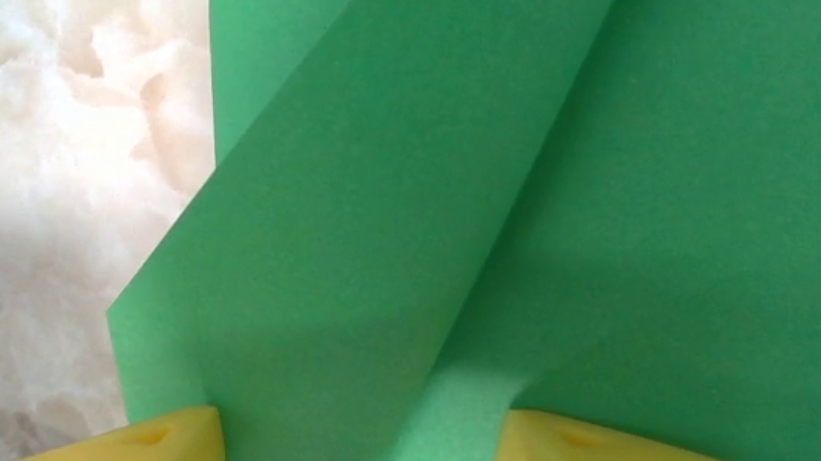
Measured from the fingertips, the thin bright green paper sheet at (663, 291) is 48mm away.
